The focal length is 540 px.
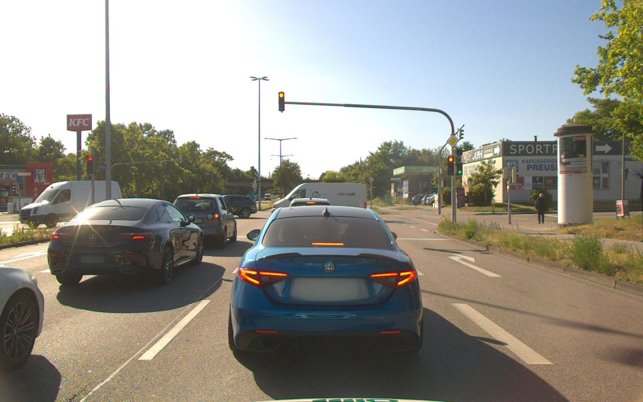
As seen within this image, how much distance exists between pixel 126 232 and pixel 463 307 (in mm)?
5253

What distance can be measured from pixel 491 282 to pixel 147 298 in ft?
20.4

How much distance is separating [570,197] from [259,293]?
21.0m

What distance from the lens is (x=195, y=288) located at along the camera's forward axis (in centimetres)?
901

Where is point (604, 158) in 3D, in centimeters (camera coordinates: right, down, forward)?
(2868, -390, 5586)

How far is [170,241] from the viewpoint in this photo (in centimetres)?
965

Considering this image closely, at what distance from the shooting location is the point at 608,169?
5598cm

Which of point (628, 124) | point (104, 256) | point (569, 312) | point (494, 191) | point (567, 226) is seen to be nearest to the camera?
point (569, 312)

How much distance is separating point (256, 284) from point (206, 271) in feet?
22.2

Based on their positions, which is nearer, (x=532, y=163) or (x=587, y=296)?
(x=587, y=296)

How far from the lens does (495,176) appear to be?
5322 centimetres

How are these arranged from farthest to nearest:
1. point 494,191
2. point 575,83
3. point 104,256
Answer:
1. point 494,191
2. point 575,83
3. point 104,256

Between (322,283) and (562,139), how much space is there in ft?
68.8

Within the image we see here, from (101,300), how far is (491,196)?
50.7 meters

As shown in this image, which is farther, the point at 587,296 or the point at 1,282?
the point at 587,296

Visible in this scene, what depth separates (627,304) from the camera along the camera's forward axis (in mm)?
8213

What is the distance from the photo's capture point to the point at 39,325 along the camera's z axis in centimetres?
506

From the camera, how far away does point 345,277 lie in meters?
4.59

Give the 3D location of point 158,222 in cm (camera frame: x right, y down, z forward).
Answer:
(-295, 42, 946)

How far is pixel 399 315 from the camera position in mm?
4530

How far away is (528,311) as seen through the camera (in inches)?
298

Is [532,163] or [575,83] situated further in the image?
[532,163]

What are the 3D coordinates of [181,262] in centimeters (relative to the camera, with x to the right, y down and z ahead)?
(-324, 137, 1204)
